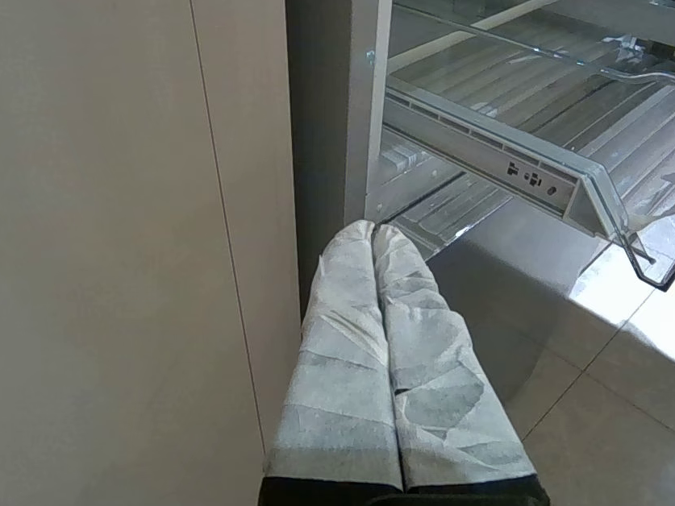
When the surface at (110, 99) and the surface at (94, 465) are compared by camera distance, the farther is the surface at (94, 465).
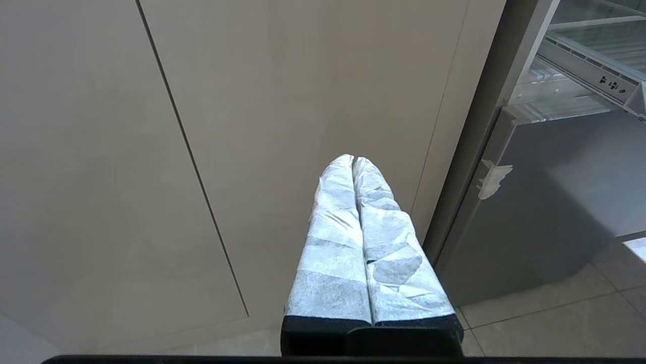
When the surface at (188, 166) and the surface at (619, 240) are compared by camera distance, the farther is the surface at (619, 240).
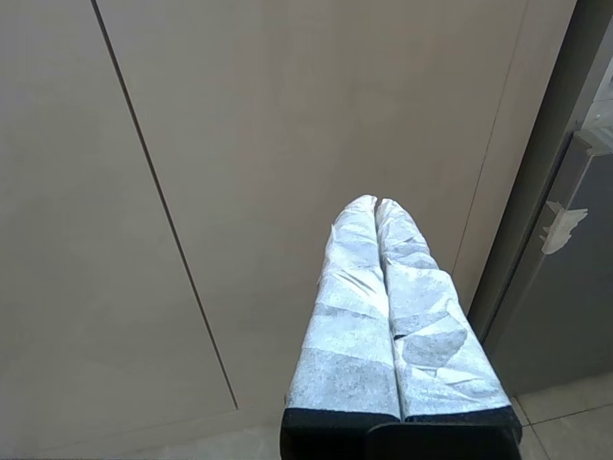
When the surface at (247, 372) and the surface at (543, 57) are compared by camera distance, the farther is the surface at (247, 372).
